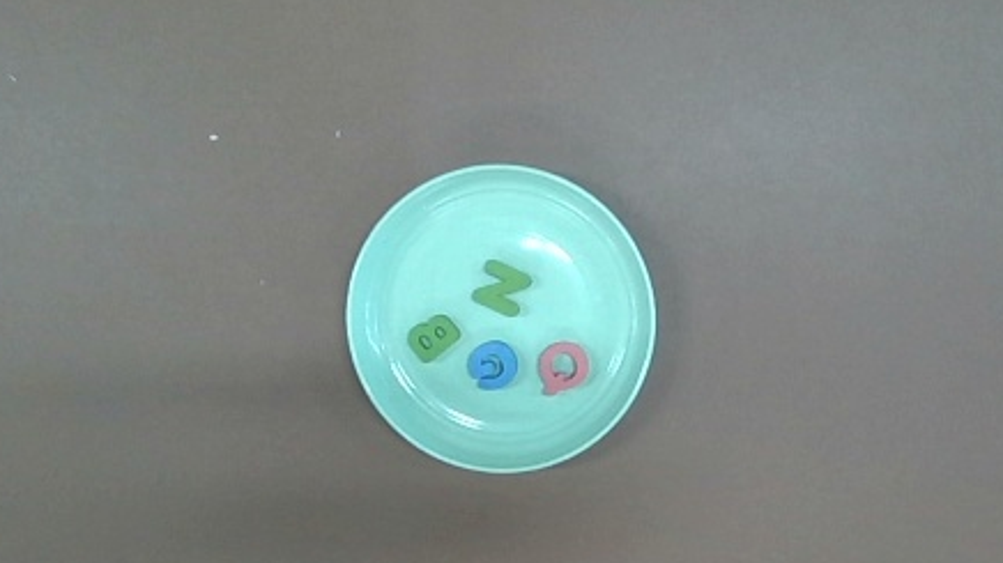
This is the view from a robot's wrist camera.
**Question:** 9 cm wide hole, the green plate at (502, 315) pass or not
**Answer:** no

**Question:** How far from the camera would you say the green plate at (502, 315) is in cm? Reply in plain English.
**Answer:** Its depth is about 59.1 cm.

